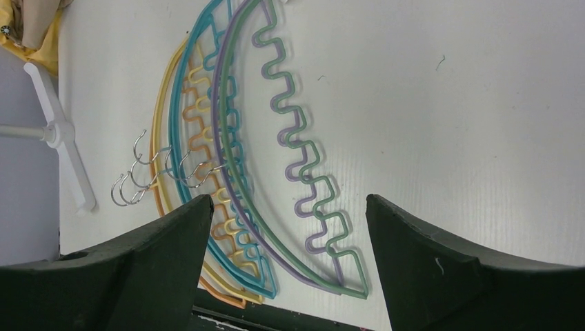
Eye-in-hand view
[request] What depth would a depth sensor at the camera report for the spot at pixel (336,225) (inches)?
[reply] The distance from the camera to the spot at pixel (336,225) comes out to 14.5 in.
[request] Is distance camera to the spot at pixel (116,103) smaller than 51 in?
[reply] Yes
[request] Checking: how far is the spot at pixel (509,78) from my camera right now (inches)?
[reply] As far as I can tell, the spot at pixel (509,78) is 11.4 in from the camera.
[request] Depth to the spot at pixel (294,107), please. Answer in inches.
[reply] The image puts the spot at pixel (294,107) at a depth of 14.9 in.
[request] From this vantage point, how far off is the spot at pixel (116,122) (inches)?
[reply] The scene depth at the spot at pixel (116,122) is 21.7 in.
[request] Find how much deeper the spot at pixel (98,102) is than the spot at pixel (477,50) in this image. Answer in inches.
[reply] The spot at pixel (98,102) is more remote from the camera than the spot at pixel (477,50) by 10.7 in.
